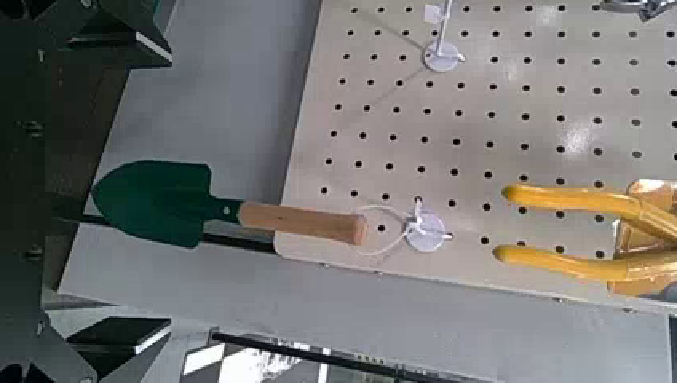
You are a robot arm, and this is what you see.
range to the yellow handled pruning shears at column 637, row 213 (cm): 19.0
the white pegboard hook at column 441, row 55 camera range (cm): 33.4
